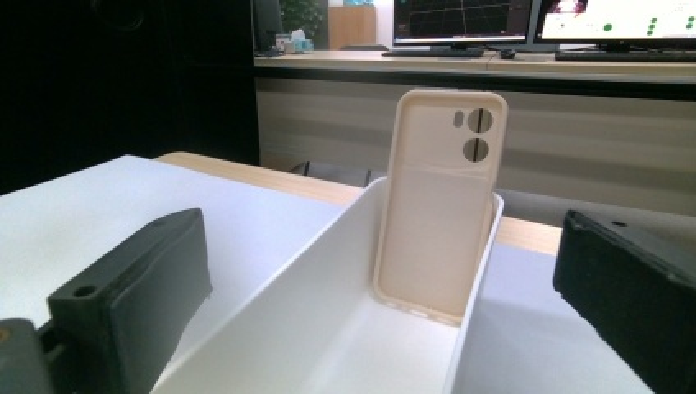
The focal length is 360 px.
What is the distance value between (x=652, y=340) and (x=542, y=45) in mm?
1692

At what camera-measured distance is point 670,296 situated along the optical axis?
61 mm

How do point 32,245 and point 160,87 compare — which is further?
point 160,87

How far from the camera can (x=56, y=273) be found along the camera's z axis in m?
0.342

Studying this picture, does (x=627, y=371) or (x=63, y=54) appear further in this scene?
(x=63, y=54)

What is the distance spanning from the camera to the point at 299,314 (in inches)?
8.06

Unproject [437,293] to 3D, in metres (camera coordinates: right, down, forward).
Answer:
(0.070, 0.075, 0.277)

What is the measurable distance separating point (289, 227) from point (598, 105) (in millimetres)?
1248

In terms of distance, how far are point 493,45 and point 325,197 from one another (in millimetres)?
1386

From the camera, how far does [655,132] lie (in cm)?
114.8

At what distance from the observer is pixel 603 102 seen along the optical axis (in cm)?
118.2

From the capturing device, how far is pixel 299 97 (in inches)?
66.98

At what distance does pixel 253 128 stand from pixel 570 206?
1285 millimetres

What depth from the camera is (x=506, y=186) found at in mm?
1440

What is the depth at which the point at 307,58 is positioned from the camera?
5.242 ft

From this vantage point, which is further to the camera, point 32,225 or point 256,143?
point 256,143

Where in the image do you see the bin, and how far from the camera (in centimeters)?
[329, 271], 23.0 centimeters

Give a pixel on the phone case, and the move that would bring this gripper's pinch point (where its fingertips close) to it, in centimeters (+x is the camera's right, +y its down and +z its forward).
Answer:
(444,204), offset (6.5, 0.0, 16.1)

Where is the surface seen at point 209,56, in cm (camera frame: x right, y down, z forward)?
(-55.5, -56.1, 142.6)
